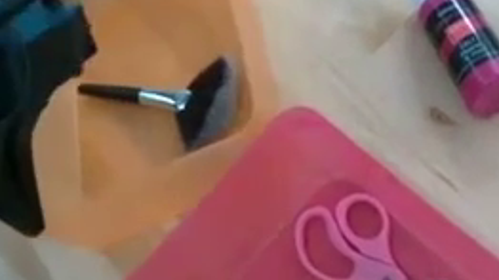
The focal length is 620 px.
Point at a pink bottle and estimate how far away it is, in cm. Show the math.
Position in the image: (490, 80)
Endpoints: (439, 51), (486, 25)
Size in pixels = sqrt((486 - 439)**2 + (51 - 25)**2) = 54 px
Physical size ~ 2.8 cm
Depth = focal length * physical size / size in pixels = 620 * 2.8 / 54 = 32.1 cm
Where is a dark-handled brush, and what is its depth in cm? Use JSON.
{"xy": [202, 103], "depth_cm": 42.6}
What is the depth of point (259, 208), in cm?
36.9
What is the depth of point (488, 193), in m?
0.342
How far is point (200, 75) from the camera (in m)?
0.438
